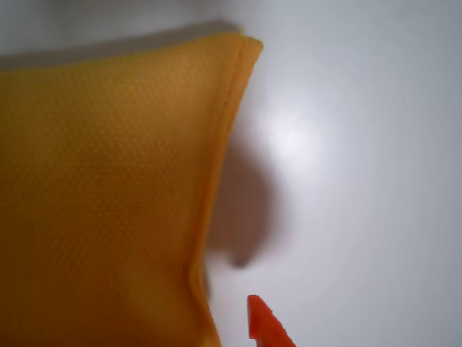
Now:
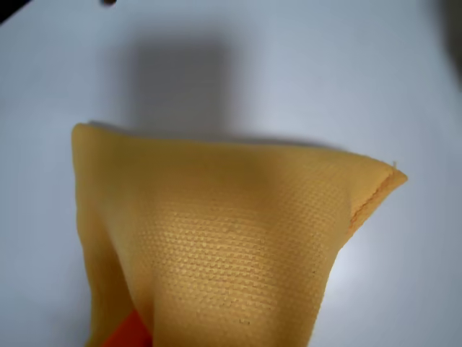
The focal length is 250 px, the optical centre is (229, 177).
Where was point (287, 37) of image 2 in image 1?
out of view
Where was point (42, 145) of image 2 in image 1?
out of view
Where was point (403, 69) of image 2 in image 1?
out of view
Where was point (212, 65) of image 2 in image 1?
out of view
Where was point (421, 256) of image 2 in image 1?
[403, 168]
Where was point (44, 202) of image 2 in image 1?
out of view
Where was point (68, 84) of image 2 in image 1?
out of view
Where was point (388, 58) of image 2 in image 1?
out of view
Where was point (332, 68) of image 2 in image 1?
out of view
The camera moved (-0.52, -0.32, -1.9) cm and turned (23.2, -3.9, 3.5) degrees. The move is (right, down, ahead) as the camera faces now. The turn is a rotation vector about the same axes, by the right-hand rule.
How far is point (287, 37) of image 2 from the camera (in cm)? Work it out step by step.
Same point in image 1: out of view, so can't triangulate
Depth ≈ 11.2 cm
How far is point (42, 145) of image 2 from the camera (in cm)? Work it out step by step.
Same point in image 1: out of view, so can't triangulate
Depth ≈ 12.2 cm
